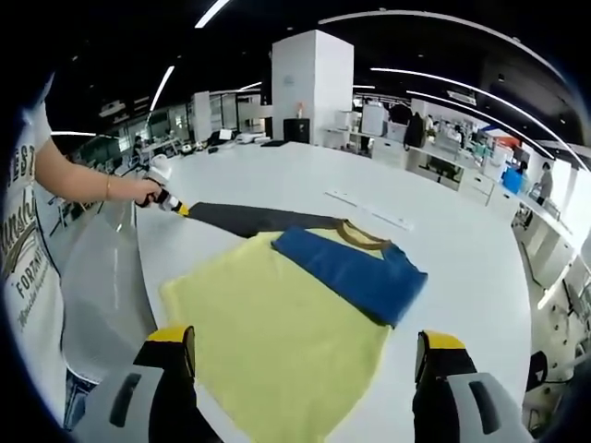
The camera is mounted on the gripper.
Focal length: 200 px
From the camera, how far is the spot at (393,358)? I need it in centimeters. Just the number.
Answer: 21.7
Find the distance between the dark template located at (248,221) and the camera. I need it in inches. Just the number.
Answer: 19.1
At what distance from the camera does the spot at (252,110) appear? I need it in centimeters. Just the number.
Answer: 527.7
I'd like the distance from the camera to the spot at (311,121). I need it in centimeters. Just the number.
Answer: 250.8
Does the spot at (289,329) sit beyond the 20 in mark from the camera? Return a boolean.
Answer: False
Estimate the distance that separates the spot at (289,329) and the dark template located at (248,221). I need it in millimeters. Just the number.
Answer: 309
